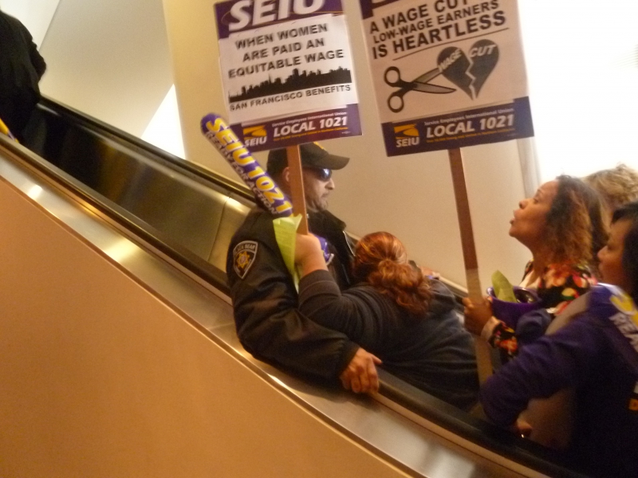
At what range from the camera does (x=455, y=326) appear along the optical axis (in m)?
1.55

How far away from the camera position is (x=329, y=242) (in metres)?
1.74

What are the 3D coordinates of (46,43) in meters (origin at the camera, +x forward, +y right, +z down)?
(4.91, -2.49, -1.79)

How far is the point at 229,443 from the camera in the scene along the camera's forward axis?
133cm

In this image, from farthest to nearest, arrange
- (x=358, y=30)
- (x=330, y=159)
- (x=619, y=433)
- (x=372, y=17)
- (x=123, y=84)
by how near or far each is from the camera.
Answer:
(x=123, y=84)
(x=358, y=30)
(x=330, y=159)
(x=372, y=17)
(x=619, y=433)

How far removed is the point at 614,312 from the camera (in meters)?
1.00

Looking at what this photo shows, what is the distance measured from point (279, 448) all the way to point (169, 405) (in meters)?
0.38

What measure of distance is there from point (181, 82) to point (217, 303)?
2.99 m

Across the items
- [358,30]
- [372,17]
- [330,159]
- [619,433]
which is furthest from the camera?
[358,30]

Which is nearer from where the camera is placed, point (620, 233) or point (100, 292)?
point (620, 233)

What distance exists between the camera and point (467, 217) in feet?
4.19

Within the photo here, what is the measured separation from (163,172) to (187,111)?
118 centimetres

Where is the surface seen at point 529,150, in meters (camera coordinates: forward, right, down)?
(2.58, 1.01, -0.42)

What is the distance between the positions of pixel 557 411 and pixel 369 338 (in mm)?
439

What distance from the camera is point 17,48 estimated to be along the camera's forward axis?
3.12 meters

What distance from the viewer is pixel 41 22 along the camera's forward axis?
15.5ft

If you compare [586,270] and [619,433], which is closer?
[619,433]

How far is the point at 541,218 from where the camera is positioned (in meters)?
1.52

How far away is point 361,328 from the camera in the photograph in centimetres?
129

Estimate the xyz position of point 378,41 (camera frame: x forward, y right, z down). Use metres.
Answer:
(1.28, 0.14, -0.47)

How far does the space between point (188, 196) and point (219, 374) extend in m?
1.76

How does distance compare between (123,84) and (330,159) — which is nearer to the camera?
(330,159)

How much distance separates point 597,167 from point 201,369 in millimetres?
1967
